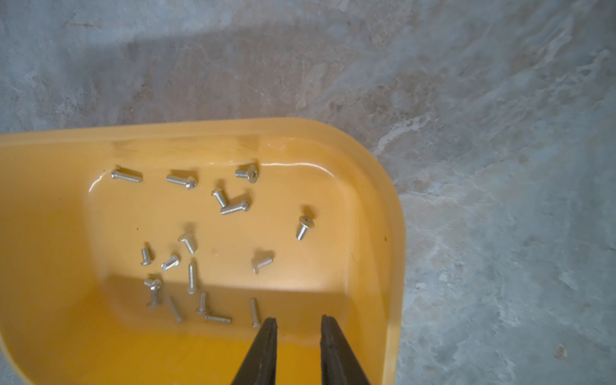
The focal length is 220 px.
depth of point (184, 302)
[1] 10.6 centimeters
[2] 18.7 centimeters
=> 2
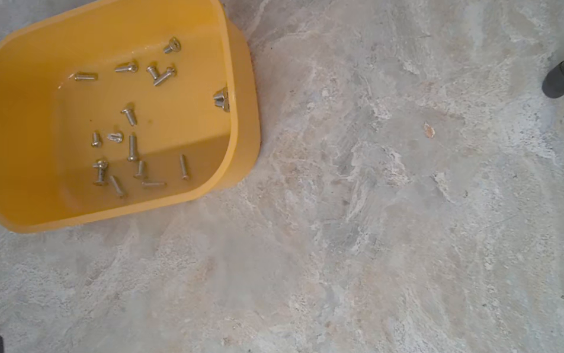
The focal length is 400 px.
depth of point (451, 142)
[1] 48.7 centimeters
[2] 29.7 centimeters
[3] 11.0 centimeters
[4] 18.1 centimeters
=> 2
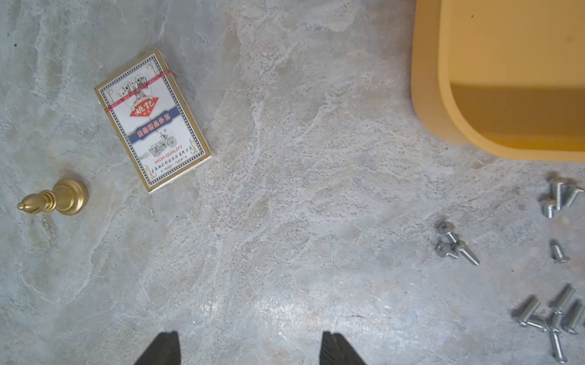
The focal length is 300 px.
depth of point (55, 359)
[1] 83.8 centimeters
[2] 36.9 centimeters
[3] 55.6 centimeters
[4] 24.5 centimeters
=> 4
